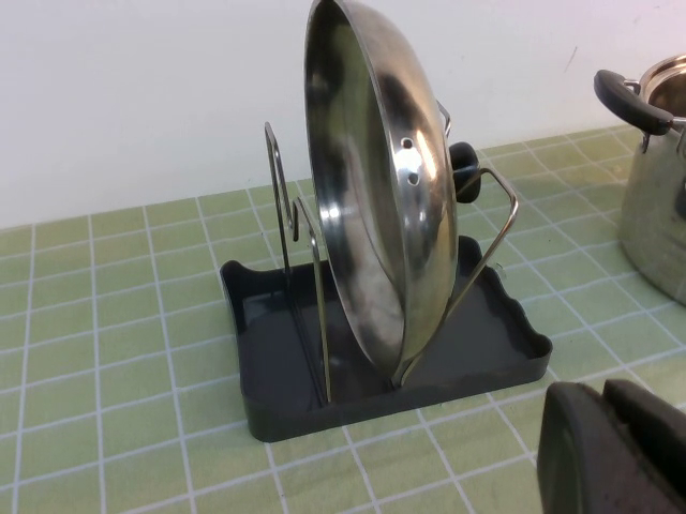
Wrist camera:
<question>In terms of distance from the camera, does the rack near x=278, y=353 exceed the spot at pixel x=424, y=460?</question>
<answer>yes</answer>
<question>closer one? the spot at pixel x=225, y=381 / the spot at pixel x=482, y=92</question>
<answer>The spot at pixel x=225, y=381 sits closer.</answer>
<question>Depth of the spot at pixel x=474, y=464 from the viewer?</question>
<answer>It's roughly 37.3 centimeters from the lens.</answer>
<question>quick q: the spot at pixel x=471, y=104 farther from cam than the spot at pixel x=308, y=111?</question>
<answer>yes</answer>
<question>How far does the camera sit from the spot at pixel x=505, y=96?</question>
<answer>Around 63.2 centimeters.</answer>
